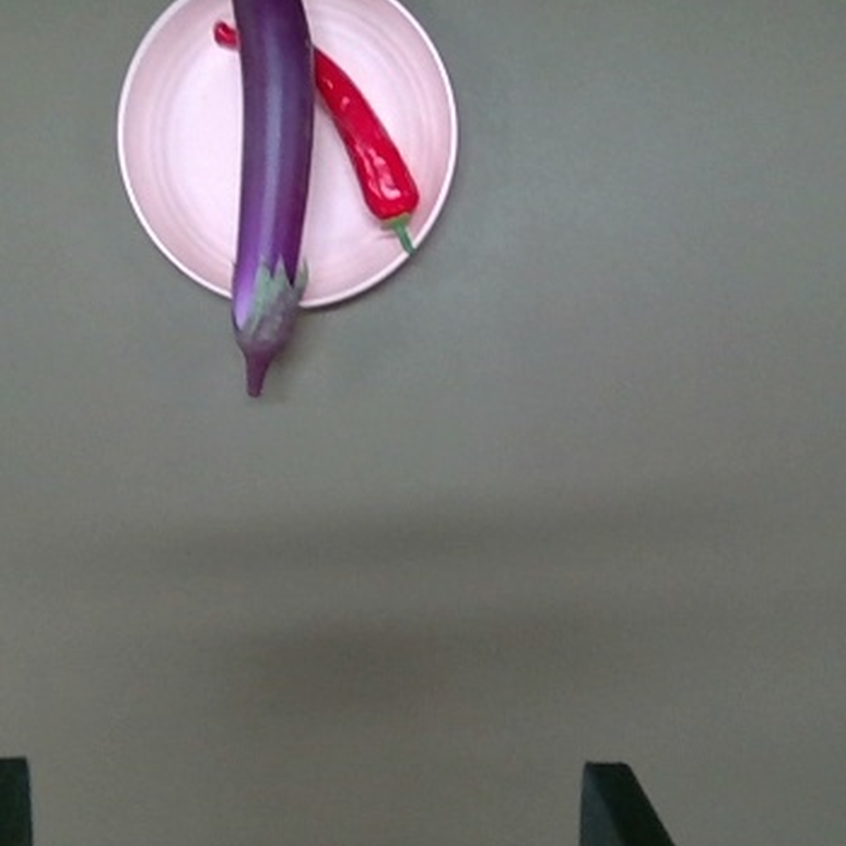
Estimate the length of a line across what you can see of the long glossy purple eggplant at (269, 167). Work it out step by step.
Real size ≈ 3.6 cm
Edge pixels: (243, 167), (310, 167)
Size in the image = 310 - 243 = 67 px
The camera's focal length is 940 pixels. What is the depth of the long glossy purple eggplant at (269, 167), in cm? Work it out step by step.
Distance = focal length * real size / size in the image = 940 * 3.6 / 67 = 50.5 cm
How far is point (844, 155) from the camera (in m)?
0.548
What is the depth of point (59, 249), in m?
0.577
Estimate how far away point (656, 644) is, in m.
0.582
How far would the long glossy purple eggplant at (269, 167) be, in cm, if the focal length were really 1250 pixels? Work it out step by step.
Distance = focal length * real size / size in the image = 1250 * 3.6 / 67 = 67.2 cm
